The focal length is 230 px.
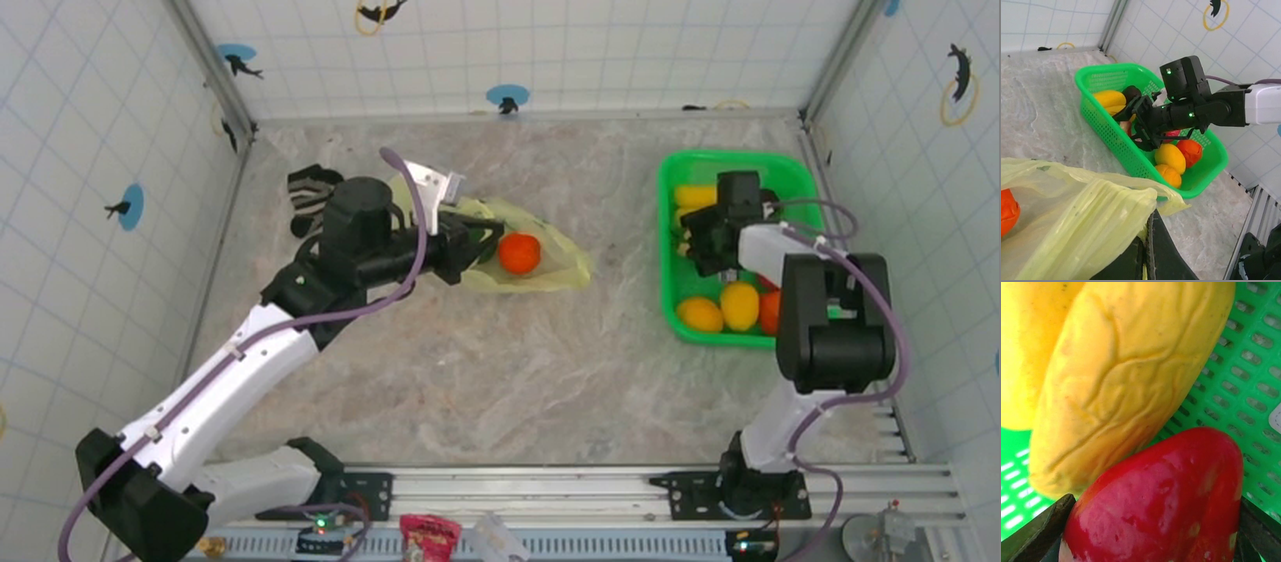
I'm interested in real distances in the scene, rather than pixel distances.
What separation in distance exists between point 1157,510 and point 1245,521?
3.3cm

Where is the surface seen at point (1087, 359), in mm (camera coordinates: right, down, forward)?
(-15, -18, 65)

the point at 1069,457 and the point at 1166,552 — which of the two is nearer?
the point at 1166,552

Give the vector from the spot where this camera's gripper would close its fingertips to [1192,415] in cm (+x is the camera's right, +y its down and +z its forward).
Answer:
(1.8, -3.8, 0.6)

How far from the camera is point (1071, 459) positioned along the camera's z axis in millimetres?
83

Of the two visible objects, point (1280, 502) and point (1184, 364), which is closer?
point (1184, 364)

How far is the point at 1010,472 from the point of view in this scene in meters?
0.13

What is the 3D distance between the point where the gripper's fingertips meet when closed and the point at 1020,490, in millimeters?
79

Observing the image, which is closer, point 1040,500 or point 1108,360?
point 1108,360

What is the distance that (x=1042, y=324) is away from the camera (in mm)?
84

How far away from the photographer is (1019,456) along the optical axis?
140 millimetres

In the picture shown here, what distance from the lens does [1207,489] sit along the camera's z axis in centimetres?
7.0

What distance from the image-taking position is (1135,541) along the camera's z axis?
0.06m

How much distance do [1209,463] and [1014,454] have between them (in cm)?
11.9

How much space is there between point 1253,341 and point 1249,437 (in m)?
0.04

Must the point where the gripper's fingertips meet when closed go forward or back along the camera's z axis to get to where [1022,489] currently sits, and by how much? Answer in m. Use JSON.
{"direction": "forward", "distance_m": 0.034}

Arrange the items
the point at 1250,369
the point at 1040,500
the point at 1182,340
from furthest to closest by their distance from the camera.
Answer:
the point at 1040,500 > the point at 1250,369 > the point at 1182,340

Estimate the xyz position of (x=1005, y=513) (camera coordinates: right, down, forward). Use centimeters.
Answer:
(-6.9, 4.7, 11.8)

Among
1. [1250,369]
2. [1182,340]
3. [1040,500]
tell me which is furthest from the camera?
[1040,500]

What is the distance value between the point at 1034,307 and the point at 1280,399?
9.2cm

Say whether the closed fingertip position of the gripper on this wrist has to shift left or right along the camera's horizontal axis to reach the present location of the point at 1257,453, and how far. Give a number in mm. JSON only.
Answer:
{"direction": "right", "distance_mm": 42}

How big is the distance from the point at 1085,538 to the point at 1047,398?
4.6 centimetres

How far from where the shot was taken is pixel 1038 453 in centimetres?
8.9

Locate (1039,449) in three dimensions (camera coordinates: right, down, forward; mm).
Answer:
(-38, 10, 87)

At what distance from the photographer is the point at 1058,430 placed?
0.08 meters

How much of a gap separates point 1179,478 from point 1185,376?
0.103ft

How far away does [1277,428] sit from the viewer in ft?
0.27
